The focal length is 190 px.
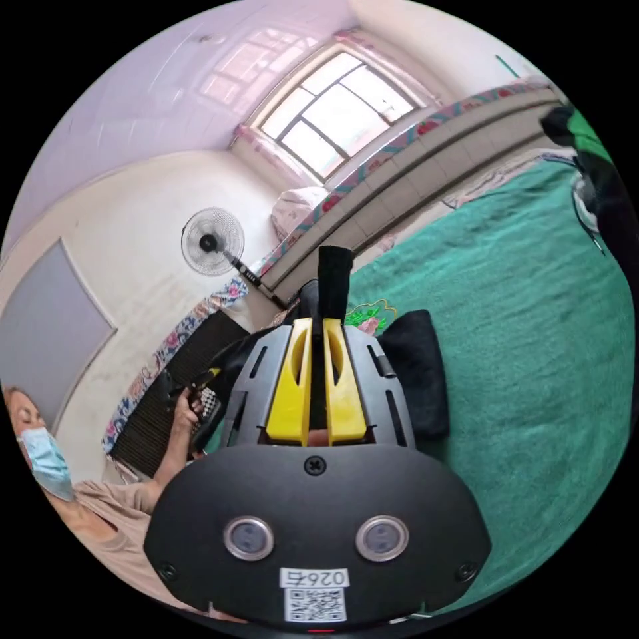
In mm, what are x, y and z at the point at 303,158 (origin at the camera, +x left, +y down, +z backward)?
(296, -2732, -2408)

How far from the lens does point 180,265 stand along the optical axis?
1.264 metres

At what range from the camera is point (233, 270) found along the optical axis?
1524mm

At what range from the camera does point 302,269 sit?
1455mm

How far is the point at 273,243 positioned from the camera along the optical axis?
7.202 feet

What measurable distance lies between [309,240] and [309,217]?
6.90 inches

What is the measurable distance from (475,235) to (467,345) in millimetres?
269

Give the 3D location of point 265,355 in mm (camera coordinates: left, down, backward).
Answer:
(27, 15, -88)

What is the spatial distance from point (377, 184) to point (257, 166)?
2745 mm

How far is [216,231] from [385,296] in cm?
113.8

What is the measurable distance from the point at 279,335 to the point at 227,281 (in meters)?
1.581

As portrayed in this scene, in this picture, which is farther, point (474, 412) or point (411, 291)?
point (411, 291)

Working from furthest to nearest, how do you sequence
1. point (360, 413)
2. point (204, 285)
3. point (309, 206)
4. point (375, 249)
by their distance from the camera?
point (309, 206), point (204, 285), point (375, 249), point (360, 413)

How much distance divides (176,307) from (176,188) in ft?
5.057

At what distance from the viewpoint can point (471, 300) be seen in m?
0.211

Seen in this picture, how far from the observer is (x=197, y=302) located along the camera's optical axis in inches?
49.84

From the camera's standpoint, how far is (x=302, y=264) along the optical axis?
1423 mm

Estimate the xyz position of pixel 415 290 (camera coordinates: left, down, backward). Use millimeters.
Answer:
(-181, -64, -333)

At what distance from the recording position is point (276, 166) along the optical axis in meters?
2.390

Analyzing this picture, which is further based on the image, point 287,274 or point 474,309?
point 287,274

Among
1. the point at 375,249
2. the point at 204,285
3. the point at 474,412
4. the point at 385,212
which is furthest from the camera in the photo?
the point at 204,285

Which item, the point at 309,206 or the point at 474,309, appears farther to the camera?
the point at 309,206

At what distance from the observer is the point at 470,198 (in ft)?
1.222
